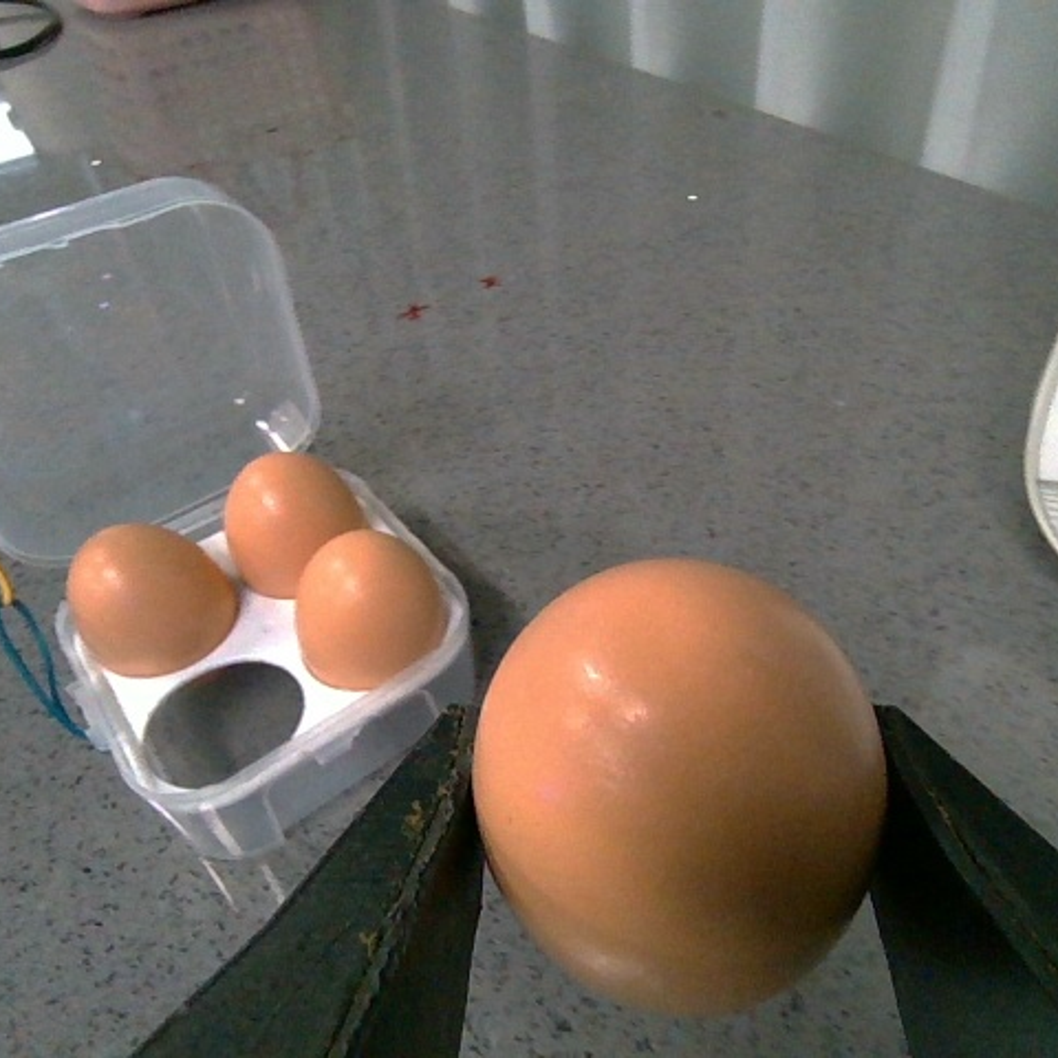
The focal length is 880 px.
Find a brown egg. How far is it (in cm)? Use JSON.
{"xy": [679, 783], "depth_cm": 7.2}
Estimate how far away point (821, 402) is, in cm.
37.7
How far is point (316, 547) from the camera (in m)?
0.264
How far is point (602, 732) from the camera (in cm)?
7.4
